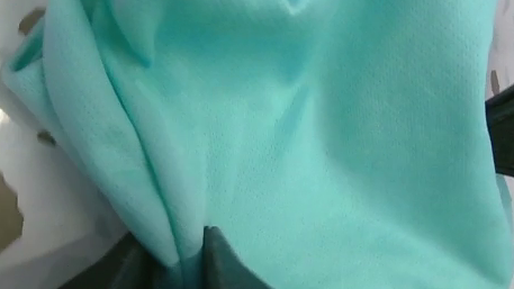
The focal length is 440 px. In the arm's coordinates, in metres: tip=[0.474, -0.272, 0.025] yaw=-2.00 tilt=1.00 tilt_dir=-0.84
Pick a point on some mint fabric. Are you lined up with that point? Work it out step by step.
Mint fabric: pixel (263, 79)
Going straight down, the gripper lands at: (161, 231)
Gap right in the image ≈ 0.025 m
Gap up in the image ≈ 0.053 m
Image right, in the arm's axes = (cos(yaw), sin(yaw)) = (cos(-2.00), sin(-2.00)) = (-0.416, -0.909)
Image up, in the arm's axes = (-sin(yaw), cos(yaw)) = (0.909, -0.416)
Move = gap right * image right + gap up * image up = 0.025 * (-0.416, -0.909) + 0.053 * (0.909, -0.416) = (0.038, -0.045) m
Goal = tip + move = (0.474, -0.272) + (0.038, -0.045) = (0.512, -0.317) m
Distance to move = sqrt(0.038^2 + (-0.045)^2) = 0.059 m
Lined up (within 0.02 m)? 0.059 >= 0.02, so no
